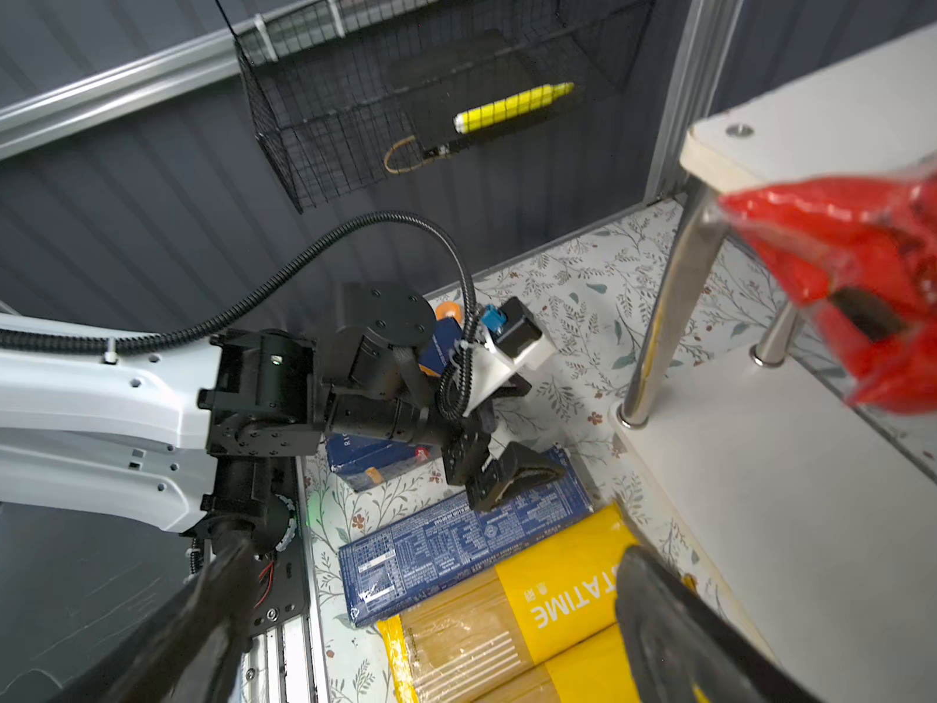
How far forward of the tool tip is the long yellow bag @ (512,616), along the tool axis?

about 162 millimetres

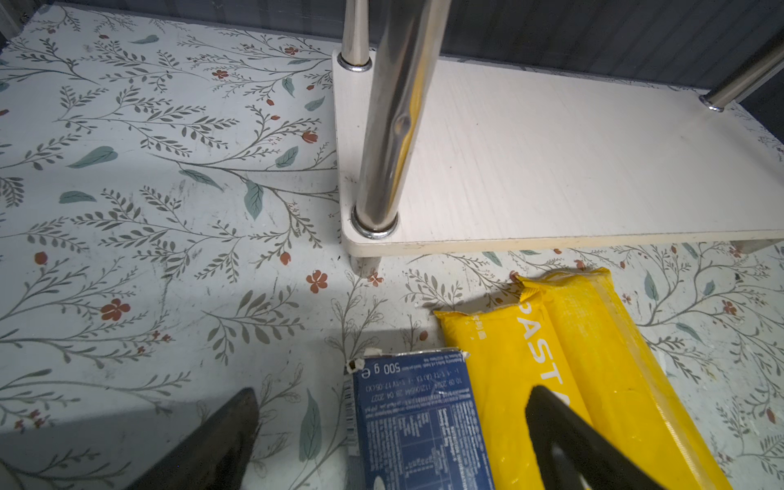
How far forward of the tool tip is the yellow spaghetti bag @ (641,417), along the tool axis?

about 50 millimetres

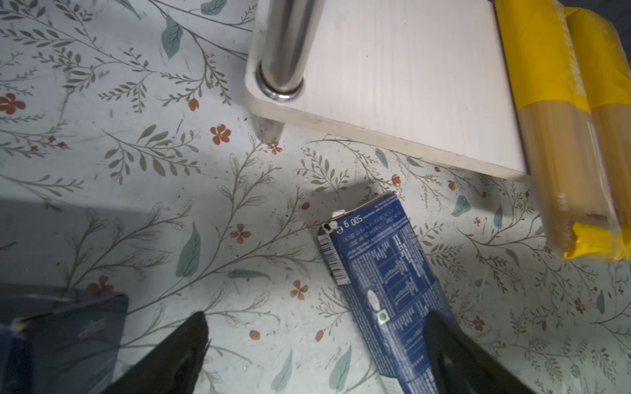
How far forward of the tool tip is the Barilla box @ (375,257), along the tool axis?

about 67 millimetres

